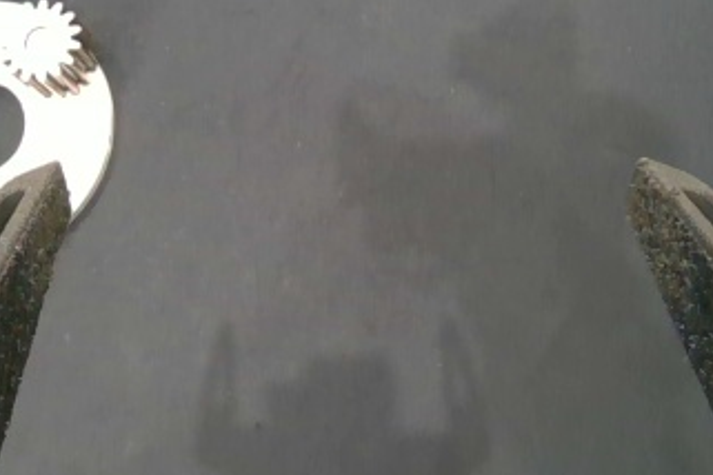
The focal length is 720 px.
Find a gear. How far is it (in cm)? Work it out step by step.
Position in the image: (52, 63)
Endpoints: (20, 29), (90, 72)
Size in pixels = sqrt((90 - 20)^2 + (72 - 29)^2) = 82 px
Real size ≈ 4.2 cm
Distance = focal length * real size / size in pixels = 720 * 4.2 / 82 = 36.9 cm
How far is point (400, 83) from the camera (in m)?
0.36
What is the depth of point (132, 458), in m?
0.34
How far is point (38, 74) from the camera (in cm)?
36.1
